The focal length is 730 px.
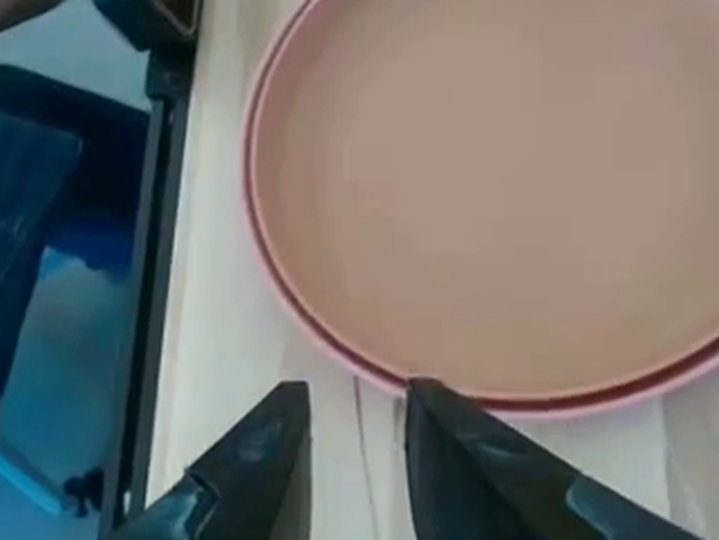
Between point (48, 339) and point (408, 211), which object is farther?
point (48, 339)

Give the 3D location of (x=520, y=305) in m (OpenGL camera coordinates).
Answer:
(0.056, -0.013, -0.263)

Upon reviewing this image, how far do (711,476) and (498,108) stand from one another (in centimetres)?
14.7

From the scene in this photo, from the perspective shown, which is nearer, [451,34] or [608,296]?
[608,296]

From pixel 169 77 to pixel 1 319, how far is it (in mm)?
324

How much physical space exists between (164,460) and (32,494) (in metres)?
0.859

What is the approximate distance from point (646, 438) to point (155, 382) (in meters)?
0.183

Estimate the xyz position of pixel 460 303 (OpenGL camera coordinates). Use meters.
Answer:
(0.036, -0.012, -0.268)

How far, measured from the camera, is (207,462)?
0.075 meters

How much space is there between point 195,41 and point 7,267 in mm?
316

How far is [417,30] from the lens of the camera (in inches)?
11.98

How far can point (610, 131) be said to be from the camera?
0.272 metres

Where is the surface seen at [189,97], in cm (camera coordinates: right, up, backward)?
(-7.8, 7.9, -32.7)

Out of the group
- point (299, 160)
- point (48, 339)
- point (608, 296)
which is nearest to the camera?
point (608, 296)

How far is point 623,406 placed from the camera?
24.5 centimetres

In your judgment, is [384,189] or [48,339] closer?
[384,189]

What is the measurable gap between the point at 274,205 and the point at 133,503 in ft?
0.428

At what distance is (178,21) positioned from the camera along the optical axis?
310 mm

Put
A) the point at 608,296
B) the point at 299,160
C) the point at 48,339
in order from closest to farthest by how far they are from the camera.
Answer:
the point at 608,296 → the point at 299,160 → the point at 48,339

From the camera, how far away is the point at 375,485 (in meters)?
0.258

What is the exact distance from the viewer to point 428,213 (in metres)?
0.281

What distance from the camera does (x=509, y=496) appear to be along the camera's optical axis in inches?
2.86

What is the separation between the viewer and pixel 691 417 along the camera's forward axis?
0.240 m
